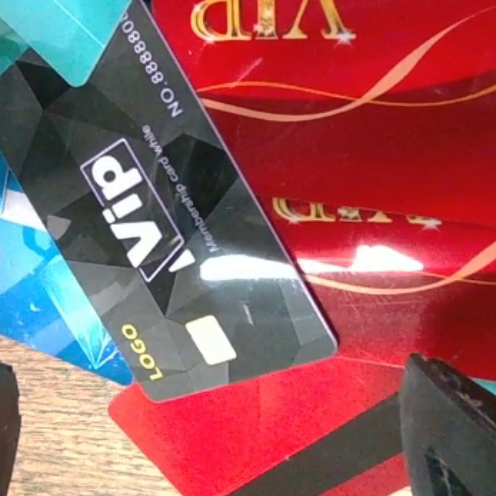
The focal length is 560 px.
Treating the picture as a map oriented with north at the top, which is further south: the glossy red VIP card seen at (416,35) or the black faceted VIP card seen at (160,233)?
the black faceted VIP card
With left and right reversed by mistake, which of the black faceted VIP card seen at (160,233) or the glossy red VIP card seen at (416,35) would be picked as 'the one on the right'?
the black faceted VIP card
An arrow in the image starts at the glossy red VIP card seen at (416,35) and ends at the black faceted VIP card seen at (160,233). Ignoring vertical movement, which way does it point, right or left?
left
